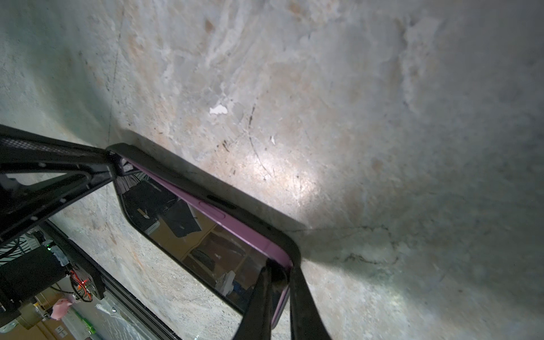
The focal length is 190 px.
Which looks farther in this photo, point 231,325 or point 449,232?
point 231,325

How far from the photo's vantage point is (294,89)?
75 mm

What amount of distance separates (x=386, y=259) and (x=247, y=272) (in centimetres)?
7.6

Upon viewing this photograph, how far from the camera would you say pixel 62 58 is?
5.51 inches

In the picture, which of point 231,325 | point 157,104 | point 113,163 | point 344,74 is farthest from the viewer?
point 231,325

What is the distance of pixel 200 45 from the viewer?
87mm

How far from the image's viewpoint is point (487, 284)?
69 mm

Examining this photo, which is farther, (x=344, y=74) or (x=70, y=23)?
(x=70, y=23)

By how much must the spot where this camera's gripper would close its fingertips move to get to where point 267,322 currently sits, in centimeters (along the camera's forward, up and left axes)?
(-2.6, -0.1, 0.3)

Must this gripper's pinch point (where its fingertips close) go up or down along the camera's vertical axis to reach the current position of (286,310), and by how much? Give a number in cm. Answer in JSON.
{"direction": "down", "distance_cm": 3.8}

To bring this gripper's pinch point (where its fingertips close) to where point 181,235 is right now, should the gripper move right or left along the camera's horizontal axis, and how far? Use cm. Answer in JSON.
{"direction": "left", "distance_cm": 6.8}

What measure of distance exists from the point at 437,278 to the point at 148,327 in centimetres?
37.1

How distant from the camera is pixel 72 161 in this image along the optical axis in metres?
0.12

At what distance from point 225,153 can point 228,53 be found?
45 millimetres

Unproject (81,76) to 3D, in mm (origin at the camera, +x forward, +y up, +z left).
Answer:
(137, 61, 142)

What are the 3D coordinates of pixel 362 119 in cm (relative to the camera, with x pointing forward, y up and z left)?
(6.9, 1.6, -2.9)

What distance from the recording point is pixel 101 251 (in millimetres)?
261

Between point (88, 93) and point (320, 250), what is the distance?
0.627ft

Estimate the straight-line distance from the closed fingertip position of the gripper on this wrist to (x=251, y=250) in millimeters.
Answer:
22

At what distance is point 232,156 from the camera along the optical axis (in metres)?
0.10

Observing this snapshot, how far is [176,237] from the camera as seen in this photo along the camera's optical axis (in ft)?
0.45

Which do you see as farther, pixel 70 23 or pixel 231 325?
pixel 231 325

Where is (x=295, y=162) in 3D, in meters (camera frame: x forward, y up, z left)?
(0.086, 0.002, -0.007)

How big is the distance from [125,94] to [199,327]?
0.716 feet

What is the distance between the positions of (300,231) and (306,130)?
0.05 metres

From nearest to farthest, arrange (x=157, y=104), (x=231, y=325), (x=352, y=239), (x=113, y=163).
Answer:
(x=352, y=239)
(x=157, y=104)
(x=113, y=163)
(x=231, y=325)

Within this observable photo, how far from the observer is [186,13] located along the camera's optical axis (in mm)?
84
